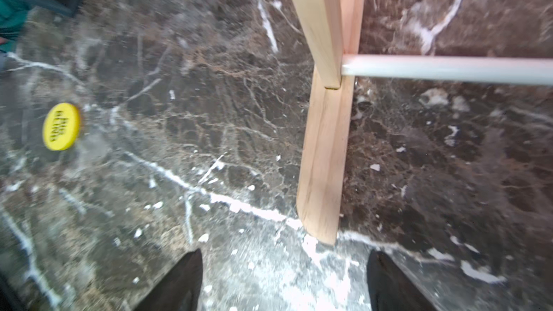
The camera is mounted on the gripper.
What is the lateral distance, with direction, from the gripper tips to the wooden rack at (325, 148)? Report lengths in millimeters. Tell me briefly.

Around 29 millimetres to the right.

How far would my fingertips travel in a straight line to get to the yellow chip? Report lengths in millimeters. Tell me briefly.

301 millimetres, roughly.

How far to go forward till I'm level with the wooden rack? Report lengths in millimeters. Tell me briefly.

Something like 80 millimetres.

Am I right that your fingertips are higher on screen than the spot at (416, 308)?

Yes.

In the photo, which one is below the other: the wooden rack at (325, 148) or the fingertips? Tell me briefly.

In the photo, the fingertips are below the wooden rack at (325, 148).

